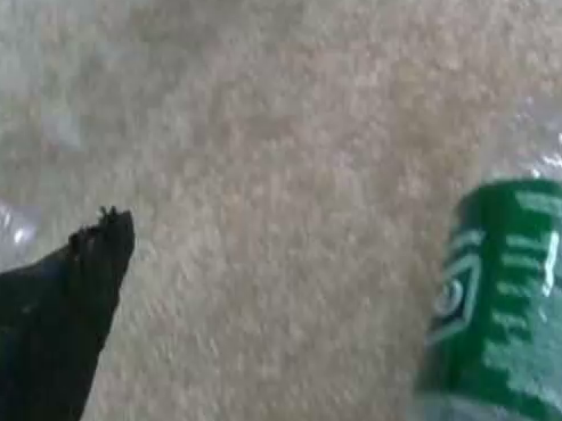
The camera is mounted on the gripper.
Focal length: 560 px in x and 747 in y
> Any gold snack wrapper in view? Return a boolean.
False
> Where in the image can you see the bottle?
513,325
